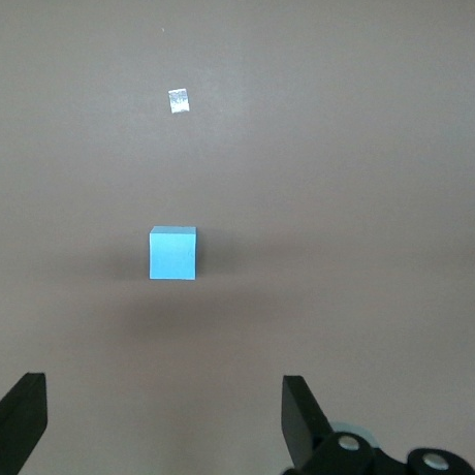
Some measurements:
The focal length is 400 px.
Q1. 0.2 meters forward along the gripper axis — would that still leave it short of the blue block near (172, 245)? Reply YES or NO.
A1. YES

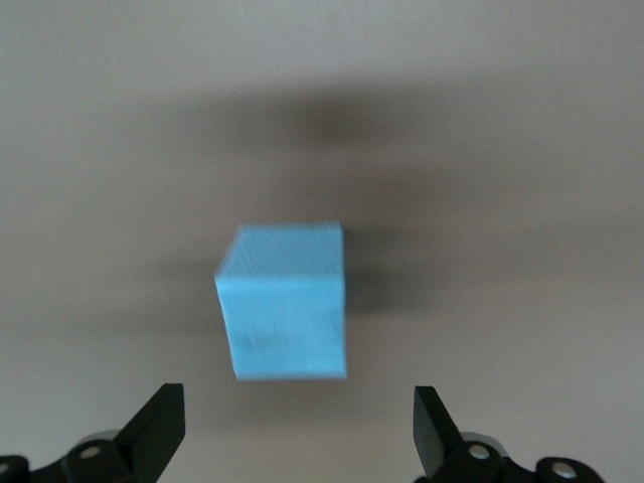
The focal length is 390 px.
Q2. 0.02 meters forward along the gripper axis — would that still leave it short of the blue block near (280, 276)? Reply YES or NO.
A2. YES

